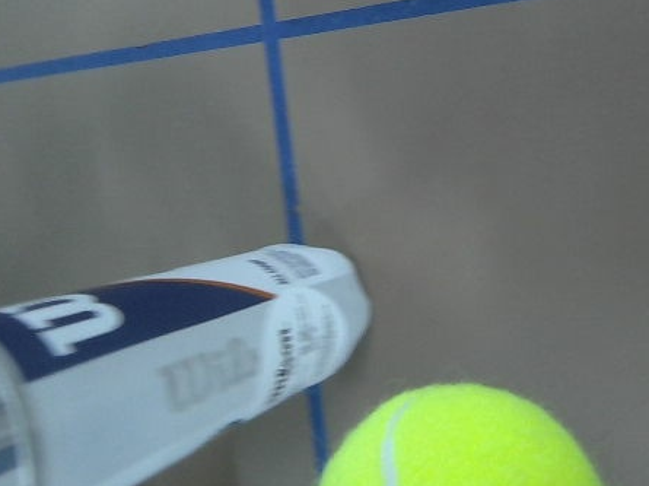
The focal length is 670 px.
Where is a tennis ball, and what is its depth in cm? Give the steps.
Pixel: (444, 448)
Endpoints: (340, 448), (579, 448)
Apparent span = 579 - 340 = 239 px
Physical span ≈ 5.1 cm
Distance = focal length × physical span / apparent span = 670 × 5.1 / 239 = 14.3 cm
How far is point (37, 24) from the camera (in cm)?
45.7
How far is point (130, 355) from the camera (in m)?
0.239
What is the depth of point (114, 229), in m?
0.449
